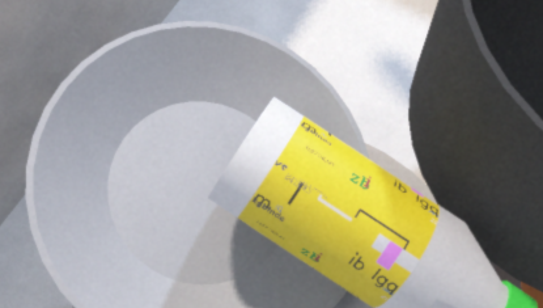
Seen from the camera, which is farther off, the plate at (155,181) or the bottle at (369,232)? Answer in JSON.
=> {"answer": "plate"}
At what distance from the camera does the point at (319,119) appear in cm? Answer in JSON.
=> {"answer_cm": 35.8}
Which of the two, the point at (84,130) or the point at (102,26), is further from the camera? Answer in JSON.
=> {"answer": "point at (102,26)"}
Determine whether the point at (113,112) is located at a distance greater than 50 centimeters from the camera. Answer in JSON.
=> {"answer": false}
